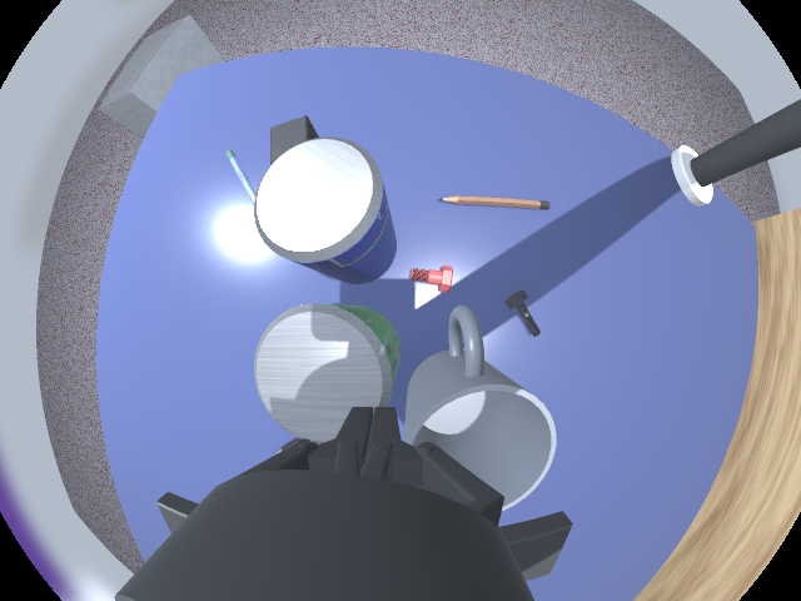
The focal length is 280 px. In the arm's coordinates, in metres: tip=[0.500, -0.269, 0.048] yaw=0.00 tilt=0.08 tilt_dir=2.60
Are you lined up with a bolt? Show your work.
Bolt: at (434, 277)
Where the gripper would land: (374, 417)
Error right in the picture: about 0.036 m
Error up in the picture: about 0.077 m
Picture right, in the arm's axes = (cos(yaw), sin(yaw)) = (cos(0.00), sin(0.00)) = (1.000, 0.000)
Picture up, in the arm's axes = (-sin(yaw), cos(yaw)) = (0.000, 1.000)
Move = error right * picture right + error up * picture up = 0.036 * (1.000, 0.000) + 0.077 * (0.000, 1.000) = (0.036, 0.077) m
Target = tip + move = (0.500, -0.269) + (0.036, 0.077) = (0.536, -0.192) m
Length of the move = sqrt(0.036^2 + 0.077^2) = 0.085 m
Lined up (within 0.02 m)? 0.085 >= 0.02, so no
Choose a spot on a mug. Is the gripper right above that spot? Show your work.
Mug: at (479, 418)
Where the gripper would land: (374, 417)
Error right in the picture: about 0.078 m
Error up in the picture: about -0.045 m
Picture right, in the arm's axes = (cos(yaw), sin(yaw)) = (cos(0.00), sin(0.00)) = (1.000, 0.000)
Picture up, in the arm's axes = (-sin(yaw), cos(yaw)) = (0.000, 1.000)
Move = error right * picture right + error up * picture up = 0.078 * (1.000, 0.000) + (-0.045) * (0.000, 1.000) = (0.078, -0.045) m
Target = tip + move = (0.500, -0.269) + (0.078, -0.045) = (0.578, -0.314) m
Length of the move = sqrt(0.078^2 + (-0.045)^2) = 0.090 m
Lined up (within 0.02 m)? 0.090 >= 0.02, so no
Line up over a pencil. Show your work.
Pencil: at (497, 202)
Where the gripper would land: (374, 417)
Error right in the picture: about 0.094 m
Error up in the picture: about 0.146 m
Picture right, in the arm's axes = (cos(yaw), sin(yaw)) = (cos(0.00), sin(0.00)) = (1.000, 0.000)
Picture up, in the arm's axes = (-sin(yaw), cos(yaw)) = (0.000, 1.000)
Move = error right * picture right + error up * picture up = 0.094 * (1.000, 0.000) + 0.146 * (0.000, 1.000) = (0.094, 0.146) m
Target = tip + move = (0.500, -0.269) + (0.094, 0.146) = (0.594, -0.123) m
Length of the move = sqrt(0.094^2 + 0.146^2) = 0.174 m
Lined up before moving (within 0.02 m)? 0.174 >= 0.02, so no
